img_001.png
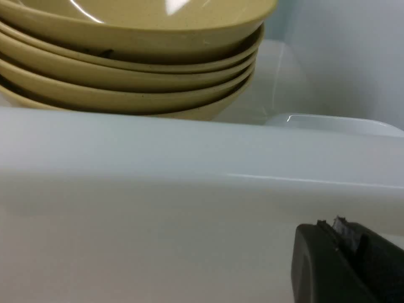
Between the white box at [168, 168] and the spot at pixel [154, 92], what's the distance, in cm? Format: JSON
{"estimate_cm": 12.8}
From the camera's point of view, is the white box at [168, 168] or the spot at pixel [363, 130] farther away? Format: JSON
{"estimate": "spot at pixel [363, 130]"}
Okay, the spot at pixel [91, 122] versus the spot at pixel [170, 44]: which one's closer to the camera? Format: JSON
{"estimate": "spot at pixel [91, 122]"}
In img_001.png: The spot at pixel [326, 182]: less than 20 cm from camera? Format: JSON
{"estimate": true}
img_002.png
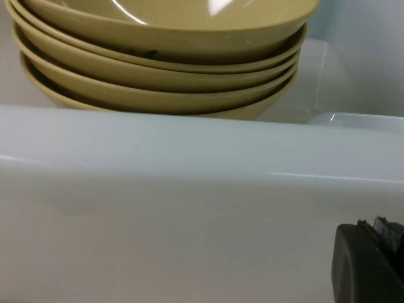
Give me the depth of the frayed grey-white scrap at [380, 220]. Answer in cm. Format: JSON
{"estimate_cm": 10.9}
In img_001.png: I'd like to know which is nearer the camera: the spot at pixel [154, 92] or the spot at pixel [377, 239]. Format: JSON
{"estimate": "spot at pixel [377, 239]"}
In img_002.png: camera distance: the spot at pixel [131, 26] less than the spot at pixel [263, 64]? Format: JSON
{"estimate": true}
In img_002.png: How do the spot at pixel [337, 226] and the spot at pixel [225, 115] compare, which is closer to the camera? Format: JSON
{"estimate": "spot at pixel [337, 226]"}
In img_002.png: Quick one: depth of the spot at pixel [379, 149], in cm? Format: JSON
{"estimate_cm": 11.4}
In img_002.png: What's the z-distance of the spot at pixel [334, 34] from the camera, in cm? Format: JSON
{"estimate_cm": 55.0}
